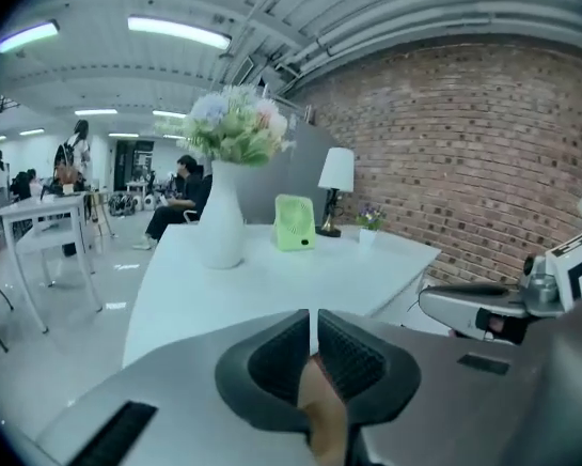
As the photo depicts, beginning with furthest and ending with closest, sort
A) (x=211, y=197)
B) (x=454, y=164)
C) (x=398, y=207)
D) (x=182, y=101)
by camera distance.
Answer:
(x=182, y=101)
(x=398, y=207)
(x=454, y=164)
(x=211, y=197)

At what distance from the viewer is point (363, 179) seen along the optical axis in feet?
4.158

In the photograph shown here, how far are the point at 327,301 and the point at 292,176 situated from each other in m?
1.127

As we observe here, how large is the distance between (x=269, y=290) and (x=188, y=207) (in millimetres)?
1935

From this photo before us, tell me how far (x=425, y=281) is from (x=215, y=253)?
1277 millimetres

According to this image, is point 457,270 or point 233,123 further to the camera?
point 457,270

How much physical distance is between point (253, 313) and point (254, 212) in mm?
995

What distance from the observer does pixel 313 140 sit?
1.238 m

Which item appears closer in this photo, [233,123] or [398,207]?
[233,123]

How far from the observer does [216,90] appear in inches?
98.06

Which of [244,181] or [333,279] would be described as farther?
[244,181]

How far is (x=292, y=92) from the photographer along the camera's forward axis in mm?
2061

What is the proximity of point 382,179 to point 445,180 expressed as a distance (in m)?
0.475

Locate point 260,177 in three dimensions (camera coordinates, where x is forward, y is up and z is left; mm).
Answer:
(1102, 386, 222)

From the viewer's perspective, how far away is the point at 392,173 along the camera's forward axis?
3.451 ft

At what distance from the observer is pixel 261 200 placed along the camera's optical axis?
3.799 ft

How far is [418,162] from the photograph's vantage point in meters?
0.883

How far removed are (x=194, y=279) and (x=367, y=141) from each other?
1.522m

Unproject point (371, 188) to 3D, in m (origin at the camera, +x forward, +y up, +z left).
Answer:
(1.215, 0.372, -0.663)

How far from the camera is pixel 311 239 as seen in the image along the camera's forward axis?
50.5 cm

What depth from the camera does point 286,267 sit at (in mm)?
371

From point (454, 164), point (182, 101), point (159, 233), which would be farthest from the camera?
point (182, 101)

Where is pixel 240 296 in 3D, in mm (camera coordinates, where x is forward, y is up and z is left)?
(256, -104, 84)
